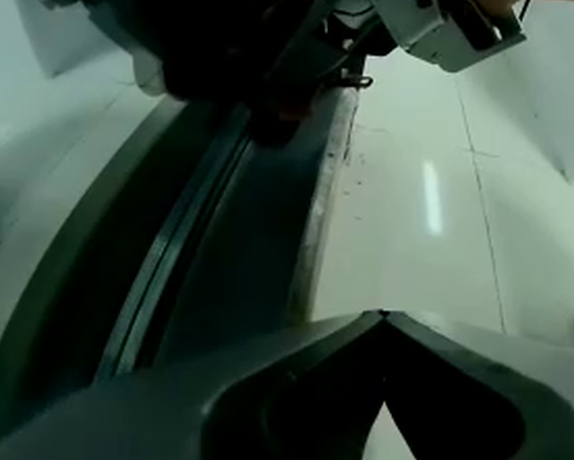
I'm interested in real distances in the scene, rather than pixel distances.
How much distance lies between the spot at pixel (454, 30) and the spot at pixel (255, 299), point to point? 216 mm
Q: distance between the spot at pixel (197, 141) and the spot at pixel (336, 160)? 131 mm
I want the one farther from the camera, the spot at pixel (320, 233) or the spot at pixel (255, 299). The spot at pixel (320, 233)
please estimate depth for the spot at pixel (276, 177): 269 mm
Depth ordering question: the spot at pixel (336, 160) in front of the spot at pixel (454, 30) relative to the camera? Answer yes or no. No
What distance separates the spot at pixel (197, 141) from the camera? 282 mm
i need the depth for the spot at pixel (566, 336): 281 mm
